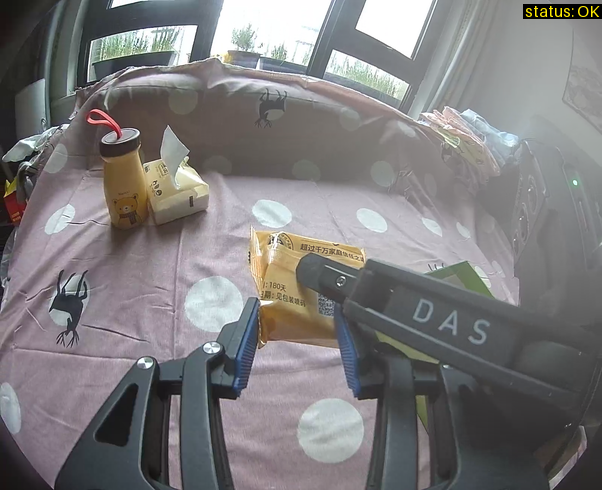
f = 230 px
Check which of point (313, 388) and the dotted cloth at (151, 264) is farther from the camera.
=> That's the dotted cloth at (151, 264).
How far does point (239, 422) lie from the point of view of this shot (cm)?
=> 15.8 cm from the camera.
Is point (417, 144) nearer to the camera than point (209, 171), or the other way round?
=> Point (209, 171) sits closer.
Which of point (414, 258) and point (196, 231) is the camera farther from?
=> The farther one is point (414, 258).
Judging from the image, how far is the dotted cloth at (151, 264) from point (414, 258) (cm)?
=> roughly 42.6 cm
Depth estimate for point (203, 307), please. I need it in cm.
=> 23.4 cm, roughly.
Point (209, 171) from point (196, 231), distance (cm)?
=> roughly 17.1 cm
